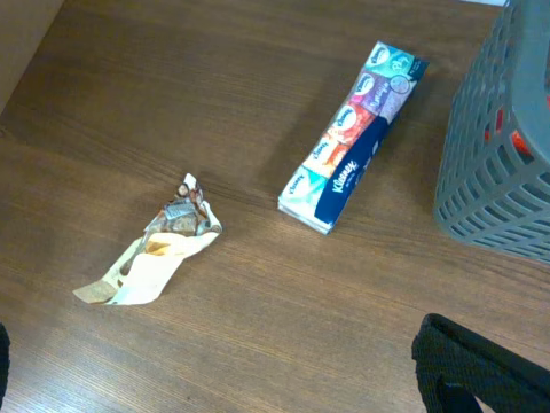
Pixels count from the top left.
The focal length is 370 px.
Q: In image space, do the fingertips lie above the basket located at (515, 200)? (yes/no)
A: No.
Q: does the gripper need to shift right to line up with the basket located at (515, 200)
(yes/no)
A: yes
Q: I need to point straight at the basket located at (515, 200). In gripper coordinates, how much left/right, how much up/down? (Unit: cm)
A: Move the gripper 22.5 centimeters to the right and 5.0 centimeters down.
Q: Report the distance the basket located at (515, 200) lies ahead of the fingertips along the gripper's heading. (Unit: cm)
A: 19.3 centimeters from the fingertips.
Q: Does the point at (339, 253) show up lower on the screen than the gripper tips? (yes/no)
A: No.
